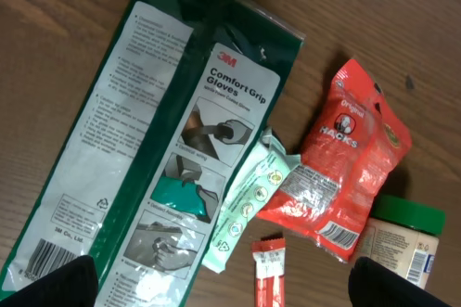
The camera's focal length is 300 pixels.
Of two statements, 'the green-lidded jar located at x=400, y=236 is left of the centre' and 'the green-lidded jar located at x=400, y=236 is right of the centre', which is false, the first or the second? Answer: the first
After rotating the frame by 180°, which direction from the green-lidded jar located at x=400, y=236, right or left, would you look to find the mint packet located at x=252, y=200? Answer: right
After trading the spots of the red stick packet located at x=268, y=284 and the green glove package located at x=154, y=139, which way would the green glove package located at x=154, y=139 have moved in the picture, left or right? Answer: right
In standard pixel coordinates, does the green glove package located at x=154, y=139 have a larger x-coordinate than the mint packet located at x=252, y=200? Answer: no
